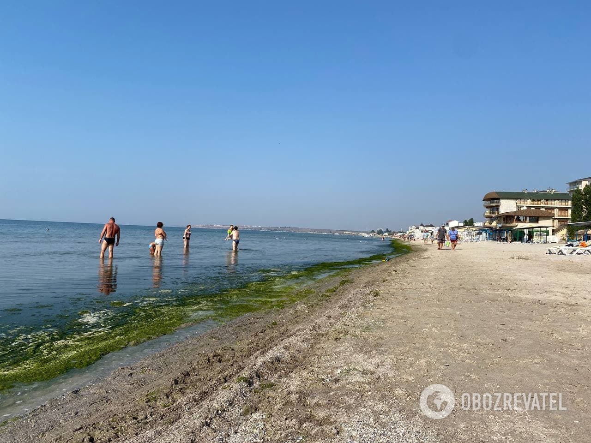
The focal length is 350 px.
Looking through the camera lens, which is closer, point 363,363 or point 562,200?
point 363,363

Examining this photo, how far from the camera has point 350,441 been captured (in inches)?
103

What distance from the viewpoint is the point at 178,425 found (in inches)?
118

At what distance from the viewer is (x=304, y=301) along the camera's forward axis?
32.6 ft

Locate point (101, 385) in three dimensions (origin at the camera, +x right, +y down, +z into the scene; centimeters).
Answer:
(-247, 209, 444)

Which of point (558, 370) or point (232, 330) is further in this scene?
point (232, 330)

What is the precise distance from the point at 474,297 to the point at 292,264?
47.7ft

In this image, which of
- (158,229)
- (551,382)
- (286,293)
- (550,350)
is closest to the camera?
(551,382)

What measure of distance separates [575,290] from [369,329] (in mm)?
6860

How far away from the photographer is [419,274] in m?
12.8

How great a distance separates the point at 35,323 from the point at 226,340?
13.2 ft

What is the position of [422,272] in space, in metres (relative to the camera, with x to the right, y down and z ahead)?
(4.97, 1.99, 13.60)

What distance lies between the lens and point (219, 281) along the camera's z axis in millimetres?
13242

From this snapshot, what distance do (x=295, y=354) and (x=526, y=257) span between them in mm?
19913

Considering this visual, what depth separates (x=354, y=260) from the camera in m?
27.1

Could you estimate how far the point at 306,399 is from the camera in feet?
10.9

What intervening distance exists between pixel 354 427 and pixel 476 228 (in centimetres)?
8376

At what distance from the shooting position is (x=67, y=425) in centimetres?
347

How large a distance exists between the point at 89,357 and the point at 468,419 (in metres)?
5.28

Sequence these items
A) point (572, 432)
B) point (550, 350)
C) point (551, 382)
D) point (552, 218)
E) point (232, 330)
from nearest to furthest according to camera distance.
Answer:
point (572, 432) → point (551, 382) → point (550, 350) → point (232, 330) → point (552, 218)

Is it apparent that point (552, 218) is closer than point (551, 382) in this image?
No

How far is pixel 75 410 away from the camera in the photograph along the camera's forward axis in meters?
3.82

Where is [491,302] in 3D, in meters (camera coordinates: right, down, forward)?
(4.21, 1.74, 7.50)
